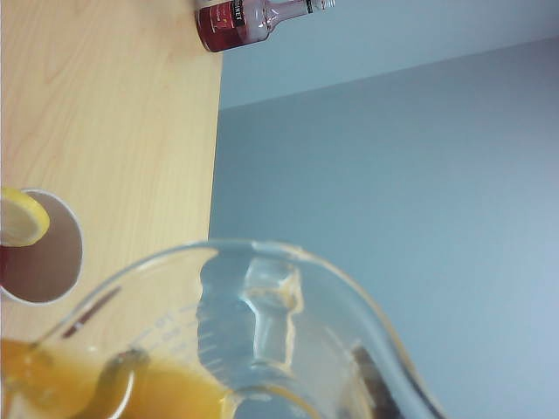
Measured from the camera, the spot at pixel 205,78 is 820 mm away.
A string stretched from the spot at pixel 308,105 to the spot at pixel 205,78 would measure 1418 mm.
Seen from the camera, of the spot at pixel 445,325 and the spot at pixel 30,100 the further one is the spot at pixel 445,325.
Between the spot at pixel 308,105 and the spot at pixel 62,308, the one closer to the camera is the spot at pixel 62,308.
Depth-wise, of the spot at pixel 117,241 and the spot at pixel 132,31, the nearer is the spot at pixel 117,241.
